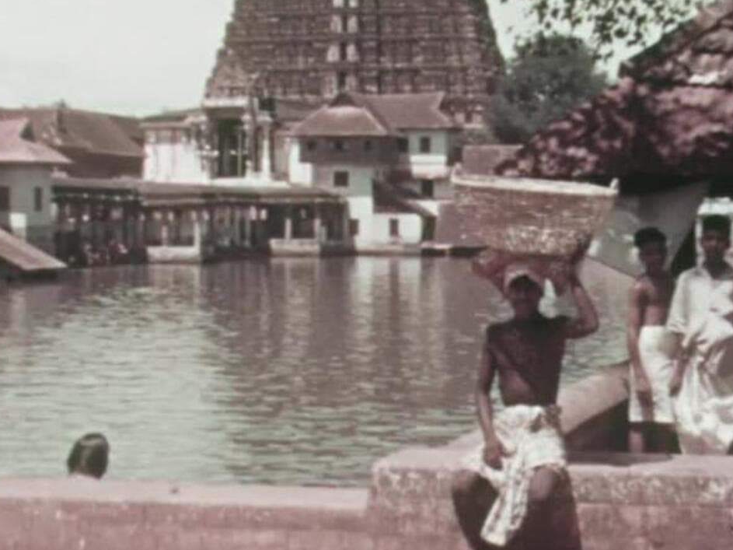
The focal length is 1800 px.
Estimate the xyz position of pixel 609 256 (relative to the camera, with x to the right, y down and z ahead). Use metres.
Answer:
(1.43, -0.11, 10.57)

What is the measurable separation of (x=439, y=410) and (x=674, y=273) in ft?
37.4

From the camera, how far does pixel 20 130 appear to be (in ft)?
211

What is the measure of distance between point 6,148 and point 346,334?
30370 millimetres

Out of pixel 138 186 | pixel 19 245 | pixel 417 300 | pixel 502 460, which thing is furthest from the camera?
pixel 138 186

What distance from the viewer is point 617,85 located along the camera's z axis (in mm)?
10643

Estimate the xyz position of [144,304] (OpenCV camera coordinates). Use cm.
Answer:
(-553, 74, 4495)

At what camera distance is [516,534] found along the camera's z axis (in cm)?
630

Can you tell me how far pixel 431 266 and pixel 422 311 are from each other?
26.7m

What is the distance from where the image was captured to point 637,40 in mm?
12671

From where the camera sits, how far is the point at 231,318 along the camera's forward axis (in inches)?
1566

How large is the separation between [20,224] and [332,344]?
31135 mm

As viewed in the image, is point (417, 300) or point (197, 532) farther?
point (417, 300)

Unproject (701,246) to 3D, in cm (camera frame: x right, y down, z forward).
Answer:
(167, -14, 893)

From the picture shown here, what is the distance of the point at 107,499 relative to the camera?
287 inches

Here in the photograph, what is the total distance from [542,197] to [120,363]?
23.4 m

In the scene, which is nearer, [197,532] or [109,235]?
[197,532]

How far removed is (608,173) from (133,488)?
146 inches

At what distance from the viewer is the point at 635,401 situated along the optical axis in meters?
9.25

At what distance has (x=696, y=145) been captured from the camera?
10031 mm

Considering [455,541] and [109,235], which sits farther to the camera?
[109,235]

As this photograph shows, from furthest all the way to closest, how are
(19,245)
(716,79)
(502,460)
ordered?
1. (19,245)
2. (716,79)
3. (502,460)

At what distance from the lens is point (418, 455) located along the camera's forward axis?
7.02 meters
